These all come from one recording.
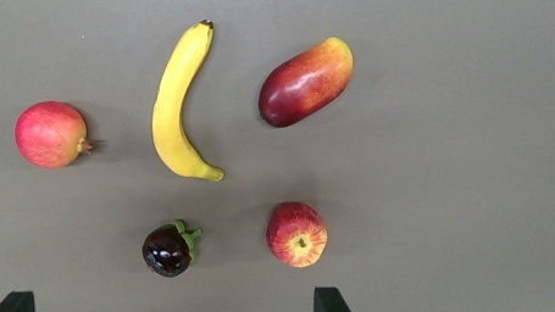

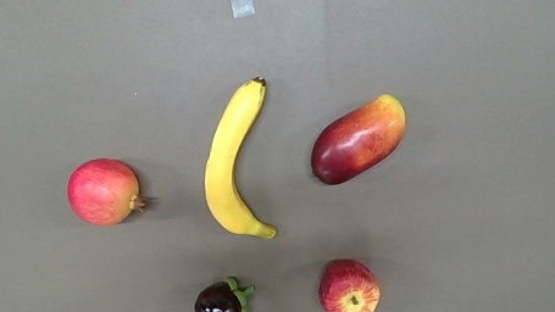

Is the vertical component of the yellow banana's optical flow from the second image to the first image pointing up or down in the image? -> Up
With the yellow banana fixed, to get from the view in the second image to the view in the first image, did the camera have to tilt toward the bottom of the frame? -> Yes
